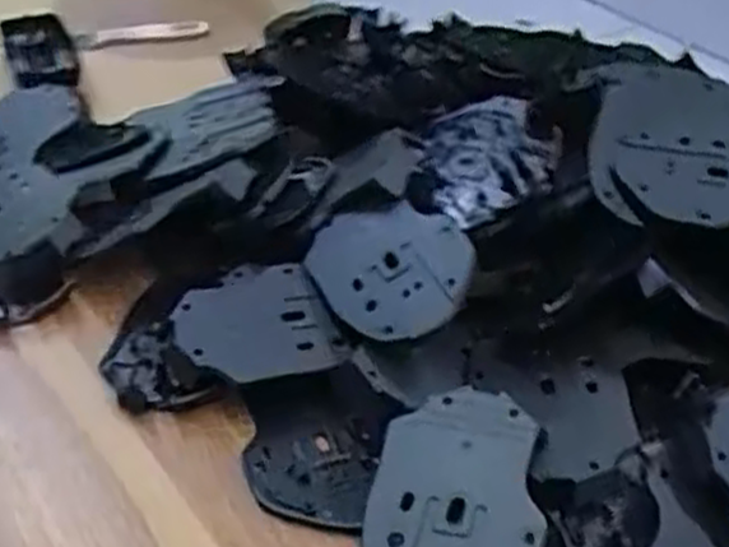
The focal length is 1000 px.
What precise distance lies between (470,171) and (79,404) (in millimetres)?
243

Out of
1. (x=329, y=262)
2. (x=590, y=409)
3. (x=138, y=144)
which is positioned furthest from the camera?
(x=138, y=144)

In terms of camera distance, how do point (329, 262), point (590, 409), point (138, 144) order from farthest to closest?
point (138, 144), point (329, 262), point (590, 409)

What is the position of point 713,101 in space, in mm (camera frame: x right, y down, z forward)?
(196, -97, 556)

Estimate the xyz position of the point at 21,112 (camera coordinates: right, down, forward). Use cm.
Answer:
(-24.1, -11.3, 71.7)

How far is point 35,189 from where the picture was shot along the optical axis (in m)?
0.604

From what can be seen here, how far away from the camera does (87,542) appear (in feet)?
1.404

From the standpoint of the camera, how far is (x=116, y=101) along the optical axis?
0.928m

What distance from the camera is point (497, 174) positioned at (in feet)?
1.742

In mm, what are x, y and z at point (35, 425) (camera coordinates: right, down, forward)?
(-157, 72, 485)

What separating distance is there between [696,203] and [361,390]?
198 millimetres

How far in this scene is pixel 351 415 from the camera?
486mm

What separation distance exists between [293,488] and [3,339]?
181 millimetres

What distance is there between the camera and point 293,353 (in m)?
0.500

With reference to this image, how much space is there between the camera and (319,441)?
18.91 inches

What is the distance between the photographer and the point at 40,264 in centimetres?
56.0

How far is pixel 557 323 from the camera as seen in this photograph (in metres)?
0.505

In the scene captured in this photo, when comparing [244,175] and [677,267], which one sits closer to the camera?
[677,267]

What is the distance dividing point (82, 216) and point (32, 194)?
0.038 metres

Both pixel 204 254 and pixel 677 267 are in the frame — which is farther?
pixel 204 254

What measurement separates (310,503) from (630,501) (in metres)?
0.145

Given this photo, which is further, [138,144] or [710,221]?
[138,144]

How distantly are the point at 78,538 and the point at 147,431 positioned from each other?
0.073 m
